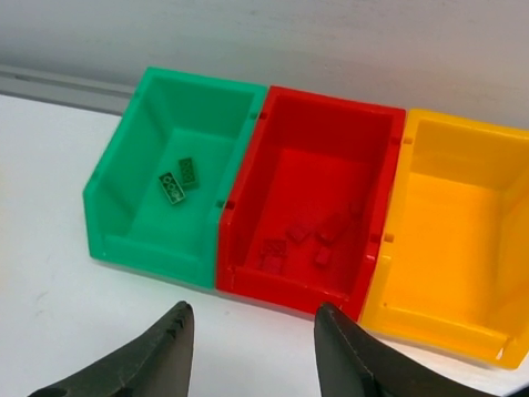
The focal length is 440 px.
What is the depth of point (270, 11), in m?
0.407
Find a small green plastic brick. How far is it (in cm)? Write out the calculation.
Pixel: (169, 185)
Endpoints: (164, 174), (179, 201)
Size in the image = √((179 − 164)² + (201 − 174)²) = 31 px
True size ≈ 3.1 cm
Distance from the camera = focal length × true size ÷ size in the image = 440 × 3.1 ÷ 31 = 44.0 cm
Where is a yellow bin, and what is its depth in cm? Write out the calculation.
Pixel: (465, 285)
Endpoints: (449, 351), (501, 126)
Size in the image = √((501 − 449)² + (351 − 126)²) = 231 px
True size ≈ 18.4 cm
Distance from the camera = focal length × true size ÷ size in the image = 440 × 18.4 ÷ 231 = 35.0 cm
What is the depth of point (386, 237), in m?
0.320
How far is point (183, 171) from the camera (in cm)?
43.8
